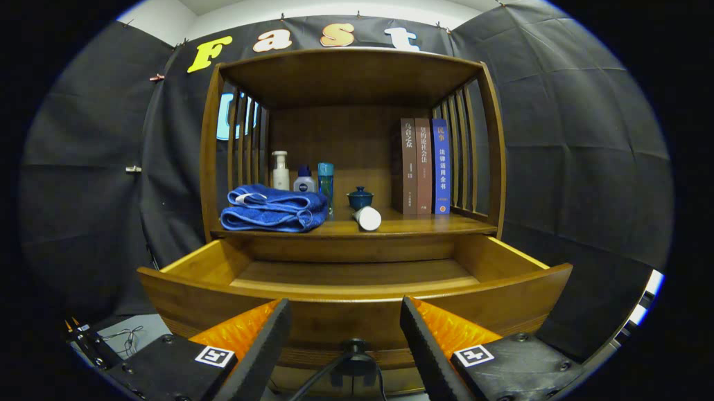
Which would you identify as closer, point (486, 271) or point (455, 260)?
point (486, 271)

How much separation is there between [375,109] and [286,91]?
0.29 meters

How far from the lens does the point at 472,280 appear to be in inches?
14.98

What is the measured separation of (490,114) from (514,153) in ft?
2.07

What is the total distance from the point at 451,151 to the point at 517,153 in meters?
0.53

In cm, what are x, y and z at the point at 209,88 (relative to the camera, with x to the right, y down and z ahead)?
(-27.9, -25.4, 31.8)

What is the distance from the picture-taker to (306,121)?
673mm

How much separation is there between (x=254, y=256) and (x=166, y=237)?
933 mm

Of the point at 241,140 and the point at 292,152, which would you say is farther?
the point at 292,152

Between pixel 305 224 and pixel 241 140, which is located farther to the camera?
pixel 241 140

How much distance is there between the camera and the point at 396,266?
0.48 meters

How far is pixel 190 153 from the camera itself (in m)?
0.92

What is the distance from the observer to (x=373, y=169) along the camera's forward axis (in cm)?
69.5

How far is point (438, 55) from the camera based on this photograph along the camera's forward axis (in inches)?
13.12

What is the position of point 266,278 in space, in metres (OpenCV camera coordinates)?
(-0.181, 0.178, 0.406)

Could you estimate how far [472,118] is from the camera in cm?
44.4

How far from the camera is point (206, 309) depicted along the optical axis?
15.2 cm

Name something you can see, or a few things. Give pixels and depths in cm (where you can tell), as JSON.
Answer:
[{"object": "wooden drawer", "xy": [353, 303]}, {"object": "folded blue towel", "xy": [274, 203], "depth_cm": 38.6}, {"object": "countertop", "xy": [412, 226], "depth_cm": 40.8}, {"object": "dark teal lidded cup", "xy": [360, 197], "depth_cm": 57.9}, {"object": "small white bottle", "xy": [304, 180], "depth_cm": 58.1}]
